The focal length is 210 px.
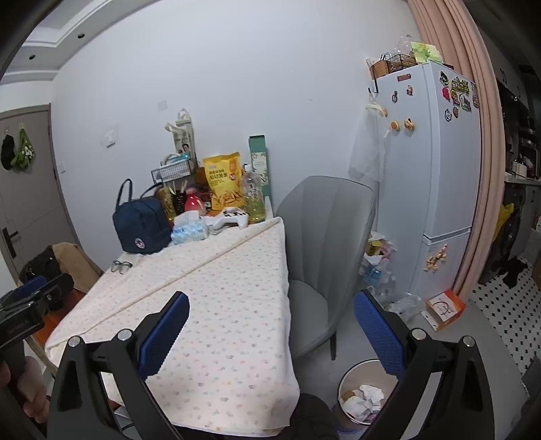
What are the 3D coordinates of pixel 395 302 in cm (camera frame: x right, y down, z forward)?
(70.6, 39.8, 98.0)

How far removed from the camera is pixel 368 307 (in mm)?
92

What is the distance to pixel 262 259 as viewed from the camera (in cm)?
60.9

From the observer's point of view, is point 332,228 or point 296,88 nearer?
point 332,228

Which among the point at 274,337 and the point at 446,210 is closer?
the point at 274,337

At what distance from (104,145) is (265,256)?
1452 millimetres

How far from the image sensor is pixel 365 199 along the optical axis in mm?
609

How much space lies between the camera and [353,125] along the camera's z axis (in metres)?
1.087

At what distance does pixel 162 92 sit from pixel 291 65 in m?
0.816

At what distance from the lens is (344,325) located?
1133mm

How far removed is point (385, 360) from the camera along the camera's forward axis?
0.226 ft

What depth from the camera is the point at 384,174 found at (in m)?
1.115

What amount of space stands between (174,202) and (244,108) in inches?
26.65

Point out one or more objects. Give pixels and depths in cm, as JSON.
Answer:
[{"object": "round bin", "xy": [348, 382], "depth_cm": 54.4}]

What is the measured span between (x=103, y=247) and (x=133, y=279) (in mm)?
1320

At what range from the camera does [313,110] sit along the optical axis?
1.056 metres

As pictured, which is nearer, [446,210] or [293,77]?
[446,210]

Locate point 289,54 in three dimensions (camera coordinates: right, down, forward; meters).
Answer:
(0.112, -1.061, 0.898)
